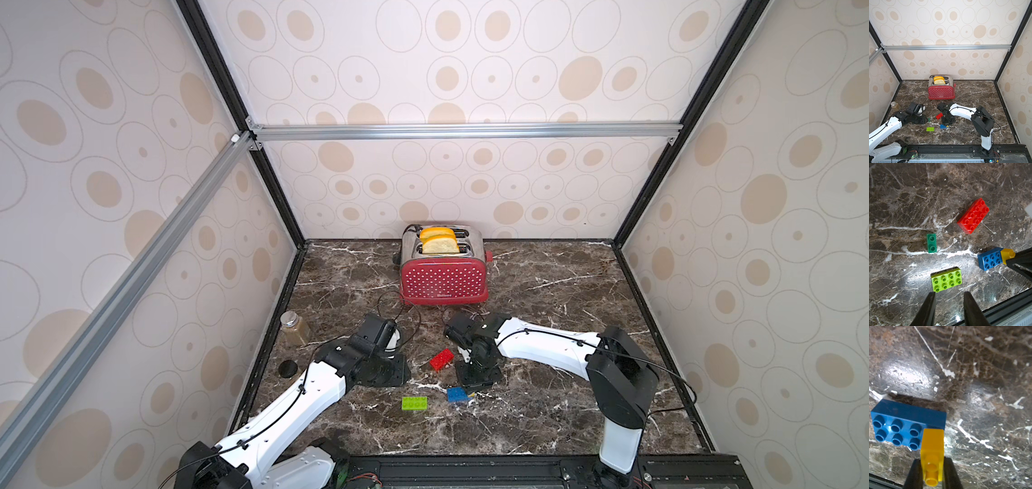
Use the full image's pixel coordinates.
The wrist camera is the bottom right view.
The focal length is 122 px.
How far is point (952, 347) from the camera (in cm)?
8.5
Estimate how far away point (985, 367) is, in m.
0.09
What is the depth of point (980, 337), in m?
0.08
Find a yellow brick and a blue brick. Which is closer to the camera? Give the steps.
Yellow brick: pixel (932, 452), depth ≈ 8.0 cm
Blue brick: pixel (901, 422), depth ≈ 10.2 cm
Comparison: 8.0 < 10.2
Closer: yellow brick
